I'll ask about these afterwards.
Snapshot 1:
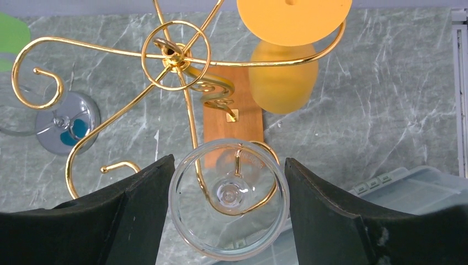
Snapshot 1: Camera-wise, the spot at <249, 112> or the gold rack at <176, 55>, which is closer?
gold rack at <176, 55>
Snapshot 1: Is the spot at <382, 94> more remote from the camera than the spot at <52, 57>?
no
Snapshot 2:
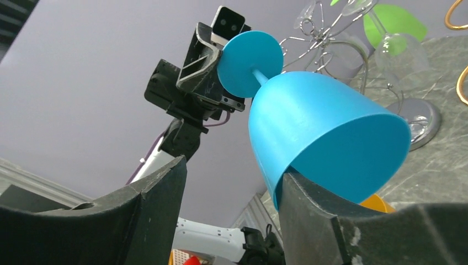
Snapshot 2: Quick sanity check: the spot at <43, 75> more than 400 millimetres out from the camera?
yes
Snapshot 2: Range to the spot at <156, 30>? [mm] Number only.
691
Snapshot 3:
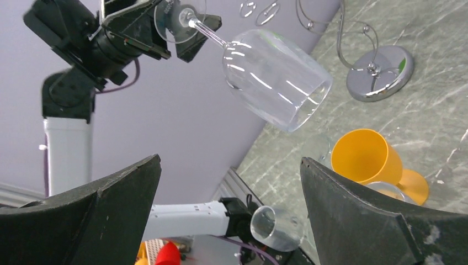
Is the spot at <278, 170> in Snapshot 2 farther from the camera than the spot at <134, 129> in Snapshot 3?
no
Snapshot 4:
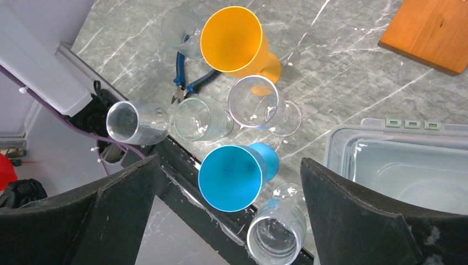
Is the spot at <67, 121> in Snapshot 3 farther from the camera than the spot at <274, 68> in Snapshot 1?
yes
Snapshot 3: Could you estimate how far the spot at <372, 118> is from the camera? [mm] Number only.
537
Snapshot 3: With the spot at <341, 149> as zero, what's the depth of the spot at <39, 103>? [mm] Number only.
208
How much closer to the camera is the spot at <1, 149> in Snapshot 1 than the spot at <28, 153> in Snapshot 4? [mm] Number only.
103
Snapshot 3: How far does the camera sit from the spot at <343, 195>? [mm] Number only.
88
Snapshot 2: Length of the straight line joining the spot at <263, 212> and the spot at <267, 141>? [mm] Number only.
746
